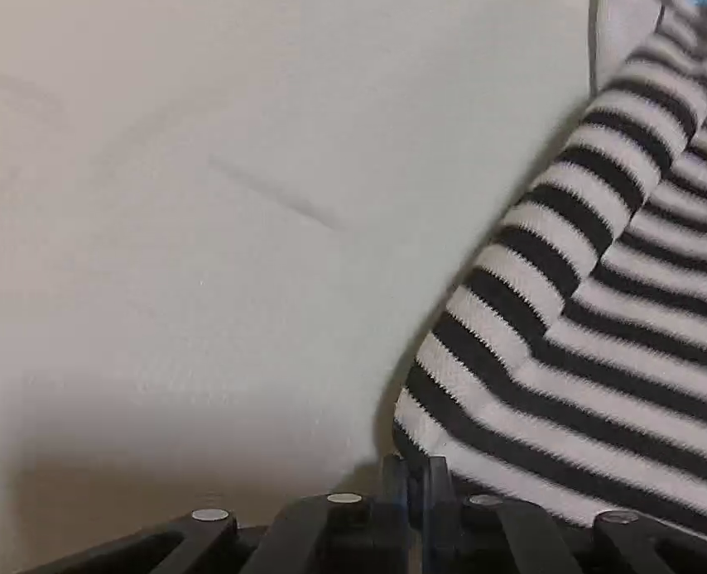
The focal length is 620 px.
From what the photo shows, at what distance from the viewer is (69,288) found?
175mm

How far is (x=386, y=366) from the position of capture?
0.190 m

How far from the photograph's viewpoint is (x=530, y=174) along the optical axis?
8.58 inches

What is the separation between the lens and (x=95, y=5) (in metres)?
0.200

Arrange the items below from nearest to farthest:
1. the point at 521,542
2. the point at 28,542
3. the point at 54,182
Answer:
the point at 521,542, the point at 28,542, the point at 54,182

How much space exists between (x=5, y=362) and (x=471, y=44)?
20.2 centimetres

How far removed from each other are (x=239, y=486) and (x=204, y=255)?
71mm

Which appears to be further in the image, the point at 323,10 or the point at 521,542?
the point at 323,10

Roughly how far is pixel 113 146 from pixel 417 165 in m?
0.104

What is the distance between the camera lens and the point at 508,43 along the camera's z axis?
231 millimetres

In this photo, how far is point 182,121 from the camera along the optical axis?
196 millimetres

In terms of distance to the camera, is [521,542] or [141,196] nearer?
[521,542]

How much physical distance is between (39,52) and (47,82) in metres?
0.015

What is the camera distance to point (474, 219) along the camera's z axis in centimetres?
20.9

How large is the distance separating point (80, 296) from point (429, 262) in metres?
0.112

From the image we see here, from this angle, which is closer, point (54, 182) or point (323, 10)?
point (54, 182)

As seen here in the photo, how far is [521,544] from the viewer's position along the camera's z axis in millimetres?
83

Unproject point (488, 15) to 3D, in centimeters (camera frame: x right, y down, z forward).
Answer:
(5.3, -11.3, 23.3)

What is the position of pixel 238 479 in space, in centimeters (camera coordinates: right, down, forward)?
(-3.4, 5.5, 17.0)

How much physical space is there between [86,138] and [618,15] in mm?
234

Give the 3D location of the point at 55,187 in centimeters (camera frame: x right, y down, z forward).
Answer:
(-9.8, -3.3, 18.2)

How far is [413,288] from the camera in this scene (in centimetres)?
19.8

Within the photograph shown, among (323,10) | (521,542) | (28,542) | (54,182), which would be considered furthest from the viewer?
(323,10)
